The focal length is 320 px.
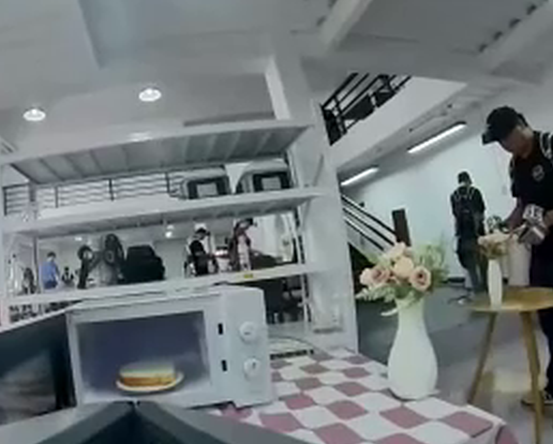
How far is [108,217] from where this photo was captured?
162.2 cm

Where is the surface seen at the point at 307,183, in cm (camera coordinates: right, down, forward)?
(21.2, -25.8, 230.6)

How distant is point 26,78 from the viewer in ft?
6.38

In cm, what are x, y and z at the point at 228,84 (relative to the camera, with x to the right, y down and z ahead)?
(-66.5, -220.7, 510.8)

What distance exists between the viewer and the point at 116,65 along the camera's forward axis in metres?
2.21

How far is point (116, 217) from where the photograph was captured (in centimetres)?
166.1

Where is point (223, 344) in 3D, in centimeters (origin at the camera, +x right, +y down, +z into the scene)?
(-9.8, 25.5, 65.5)

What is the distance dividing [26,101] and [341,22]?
8.428 ft

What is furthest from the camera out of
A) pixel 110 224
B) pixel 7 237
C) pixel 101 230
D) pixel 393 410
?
pixel 101 230

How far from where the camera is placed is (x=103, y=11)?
184.0cm

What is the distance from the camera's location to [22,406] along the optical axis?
1.076ft

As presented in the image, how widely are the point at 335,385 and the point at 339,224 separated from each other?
1329mm

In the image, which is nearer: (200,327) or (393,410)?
(393,410)

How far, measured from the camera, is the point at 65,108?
15.389 ft

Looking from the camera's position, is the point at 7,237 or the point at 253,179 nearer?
the point at 7,237

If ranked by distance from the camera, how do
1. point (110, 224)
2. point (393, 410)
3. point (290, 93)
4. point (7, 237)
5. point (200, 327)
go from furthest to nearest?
1. point (290, 93)
2. point (110, 224)
3. point (7, 237)
4. point (200, 327)
5. point (393, 410)

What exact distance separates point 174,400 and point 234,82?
5.21 metres

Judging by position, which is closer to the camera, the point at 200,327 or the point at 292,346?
the point at 200,327

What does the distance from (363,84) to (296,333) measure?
15.879 ft

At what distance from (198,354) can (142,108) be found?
5393 mm

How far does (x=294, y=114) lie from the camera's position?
98.64 inches

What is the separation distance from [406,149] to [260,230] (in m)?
2.69

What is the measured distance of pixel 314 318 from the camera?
2294 millimetres
